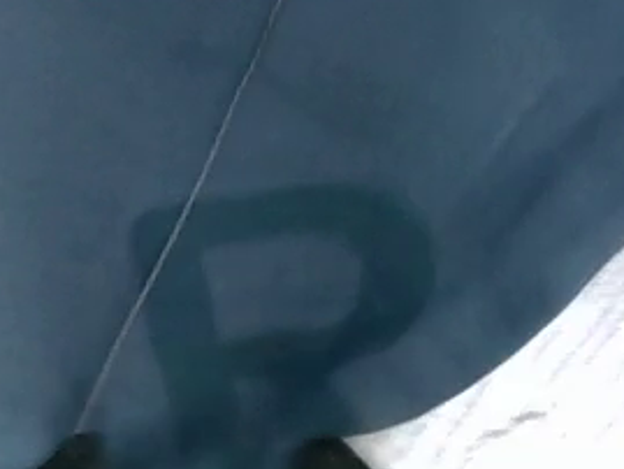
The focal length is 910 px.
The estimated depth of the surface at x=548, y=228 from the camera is 125 mm.
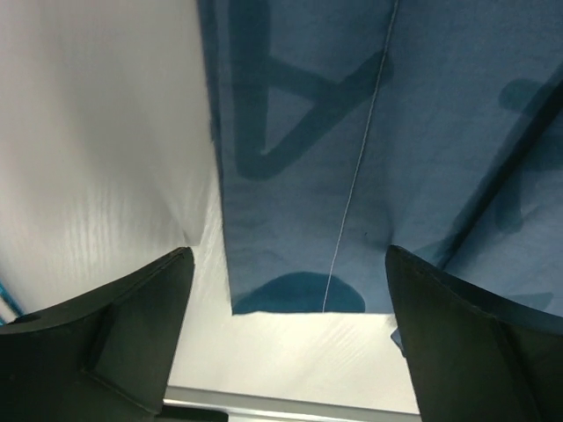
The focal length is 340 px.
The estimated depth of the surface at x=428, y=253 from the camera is 150 mm.
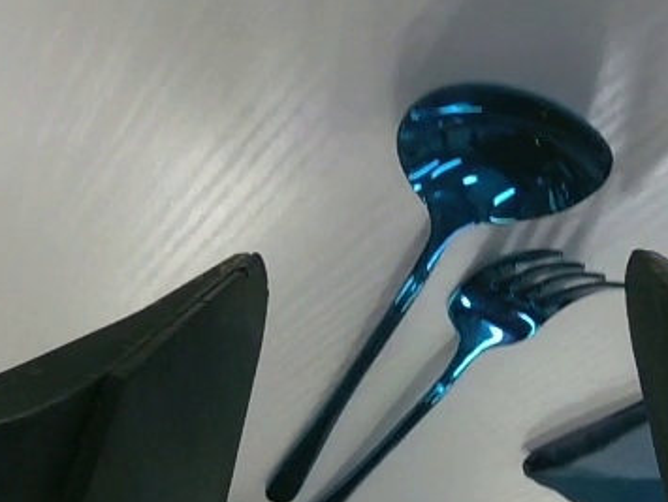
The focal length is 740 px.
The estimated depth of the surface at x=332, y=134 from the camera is 159 mm.
